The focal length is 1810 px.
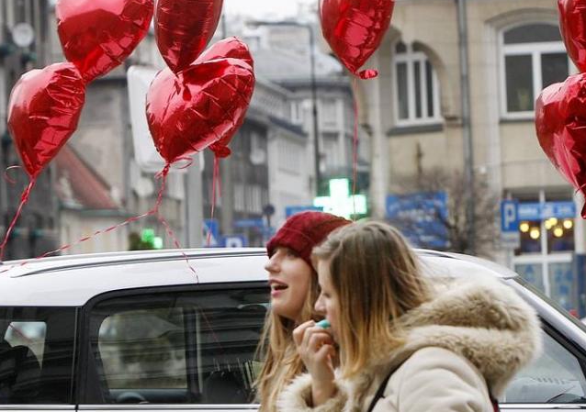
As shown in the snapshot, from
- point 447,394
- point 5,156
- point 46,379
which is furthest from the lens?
point 5,156

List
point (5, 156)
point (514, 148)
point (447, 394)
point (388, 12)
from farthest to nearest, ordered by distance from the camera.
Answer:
1. point (5, 156)
2. point (514, 148)
3. point (388, 12)
4. point (447, 394)

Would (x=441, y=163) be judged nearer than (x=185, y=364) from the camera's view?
No

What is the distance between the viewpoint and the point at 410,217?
114 feet

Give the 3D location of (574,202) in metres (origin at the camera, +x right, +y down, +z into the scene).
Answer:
(5.69, -0.07, 36.65)

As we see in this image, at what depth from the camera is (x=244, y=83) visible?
7.70 m

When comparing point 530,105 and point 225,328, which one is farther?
point 530,105

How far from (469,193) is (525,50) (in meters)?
5.47

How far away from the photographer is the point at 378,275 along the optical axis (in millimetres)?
4455

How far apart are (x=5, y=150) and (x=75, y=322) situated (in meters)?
70.7

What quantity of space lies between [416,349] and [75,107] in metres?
4.18

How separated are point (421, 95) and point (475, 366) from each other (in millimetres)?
36019

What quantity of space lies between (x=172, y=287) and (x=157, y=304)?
0.27 feet

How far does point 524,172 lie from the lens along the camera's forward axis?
38.9 metres

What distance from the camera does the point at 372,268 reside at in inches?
175

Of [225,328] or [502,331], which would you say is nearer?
[502,331]

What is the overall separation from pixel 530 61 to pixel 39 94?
32166mm

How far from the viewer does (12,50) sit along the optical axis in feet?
252

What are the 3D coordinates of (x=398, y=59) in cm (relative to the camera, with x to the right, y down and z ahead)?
(234, -326, 4023)

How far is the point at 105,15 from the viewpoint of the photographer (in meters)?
8.42

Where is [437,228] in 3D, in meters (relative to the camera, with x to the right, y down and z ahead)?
(2.75, 0.44, 34.42)

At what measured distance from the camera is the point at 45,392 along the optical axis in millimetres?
6760

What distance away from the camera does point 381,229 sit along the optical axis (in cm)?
450
